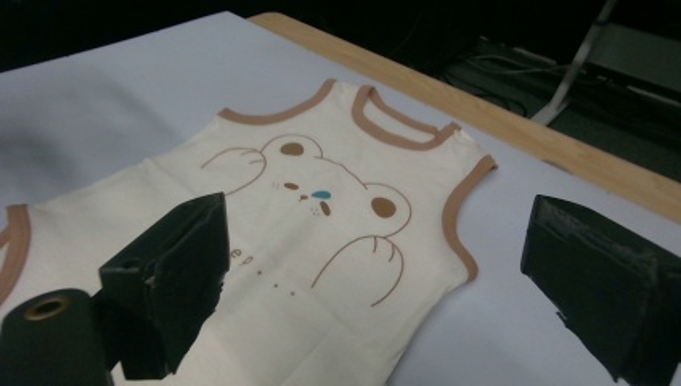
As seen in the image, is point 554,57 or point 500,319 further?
point 554,57

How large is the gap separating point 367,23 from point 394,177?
4.818ft

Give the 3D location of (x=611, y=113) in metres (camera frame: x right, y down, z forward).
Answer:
(1.216, -0.359, 1.544)

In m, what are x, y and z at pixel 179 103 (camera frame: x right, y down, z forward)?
(-0.179, -0.101, 0.388)

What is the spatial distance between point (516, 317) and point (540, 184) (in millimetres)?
145

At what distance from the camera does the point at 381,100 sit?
403 mm

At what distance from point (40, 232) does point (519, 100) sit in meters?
1.77

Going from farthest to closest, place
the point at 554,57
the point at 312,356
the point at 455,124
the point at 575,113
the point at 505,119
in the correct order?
1. the point at 554,57
2. the point at 575,113
3. the point at 505,119
4. the point at 455,124
5. the point at 312,356

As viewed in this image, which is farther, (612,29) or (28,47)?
(612,29)

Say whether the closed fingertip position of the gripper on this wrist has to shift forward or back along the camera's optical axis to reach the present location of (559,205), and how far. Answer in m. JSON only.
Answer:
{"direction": "back", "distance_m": 0.031}

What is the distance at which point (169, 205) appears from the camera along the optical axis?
0.28m

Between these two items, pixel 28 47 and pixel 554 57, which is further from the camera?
pixel 554 57

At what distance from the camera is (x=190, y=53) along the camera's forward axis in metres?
0.47

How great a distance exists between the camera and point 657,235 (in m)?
0.29

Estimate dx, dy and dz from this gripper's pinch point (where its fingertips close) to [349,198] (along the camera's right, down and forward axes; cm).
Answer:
(0.0, -0.4, 18.5)

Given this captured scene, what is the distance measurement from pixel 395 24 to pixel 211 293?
5.417 ft

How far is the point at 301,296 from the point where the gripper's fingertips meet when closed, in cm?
14.0

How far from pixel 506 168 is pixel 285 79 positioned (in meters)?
0.28

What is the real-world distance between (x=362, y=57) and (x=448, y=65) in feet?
4.80

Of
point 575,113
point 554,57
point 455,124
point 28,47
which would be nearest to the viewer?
point 455,124

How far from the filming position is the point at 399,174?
12.62 inches

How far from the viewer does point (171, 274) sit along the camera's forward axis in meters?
0.07

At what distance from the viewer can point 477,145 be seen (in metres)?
0.34

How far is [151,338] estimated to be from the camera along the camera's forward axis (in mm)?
62

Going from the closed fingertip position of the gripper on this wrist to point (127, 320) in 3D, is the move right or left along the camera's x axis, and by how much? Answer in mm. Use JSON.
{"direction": "left", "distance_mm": 46}

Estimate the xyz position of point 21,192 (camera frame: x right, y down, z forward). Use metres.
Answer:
(-0.265, -0.001, 0.289)

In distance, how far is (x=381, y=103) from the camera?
39.9 cm
